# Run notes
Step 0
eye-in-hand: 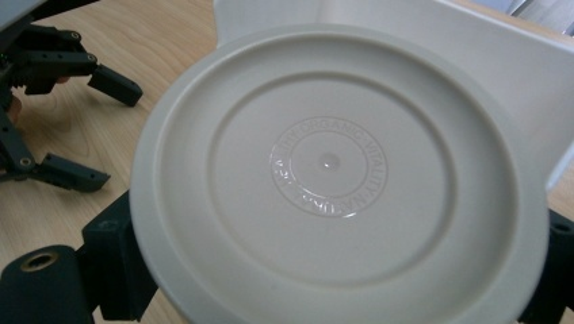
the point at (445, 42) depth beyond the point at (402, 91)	139 mm
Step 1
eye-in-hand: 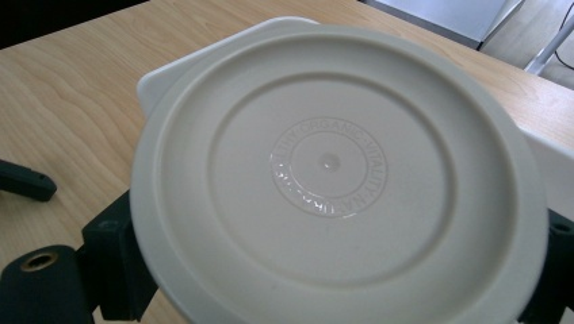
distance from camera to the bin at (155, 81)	162 mm
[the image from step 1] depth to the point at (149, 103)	165 mm
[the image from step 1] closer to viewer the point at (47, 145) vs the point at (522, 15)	the point at (47, 145)
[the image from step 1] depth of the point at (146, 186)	65 mm
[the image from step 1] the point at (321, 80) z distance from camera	88 mm
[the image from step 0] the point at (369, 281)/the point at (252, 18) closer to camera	the point at (369, 281)
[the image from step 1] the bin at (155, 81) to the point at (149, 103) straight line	13 mm
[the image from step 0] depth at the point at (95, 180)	203 mm
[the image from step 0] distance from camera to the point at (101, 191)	222 mm
